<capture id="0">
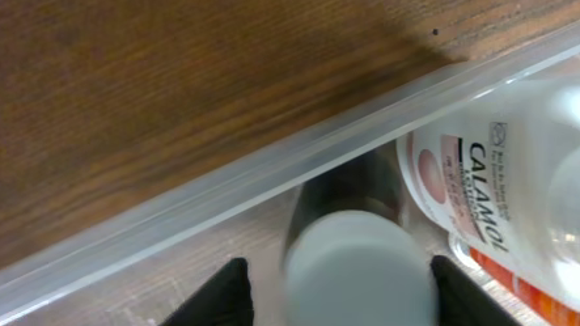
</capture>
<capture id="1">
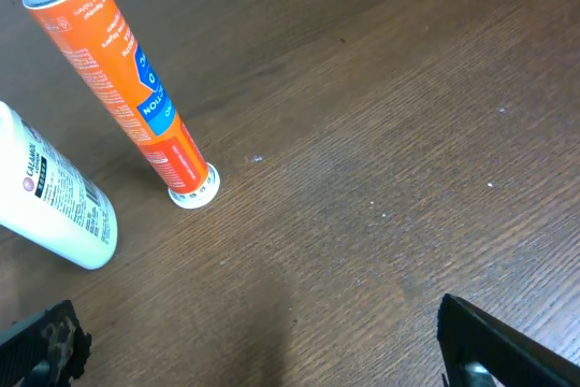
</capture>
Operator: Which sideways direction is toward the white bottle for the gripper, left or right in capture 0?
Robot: right
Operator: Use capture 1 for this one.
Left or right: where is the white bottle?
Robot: left
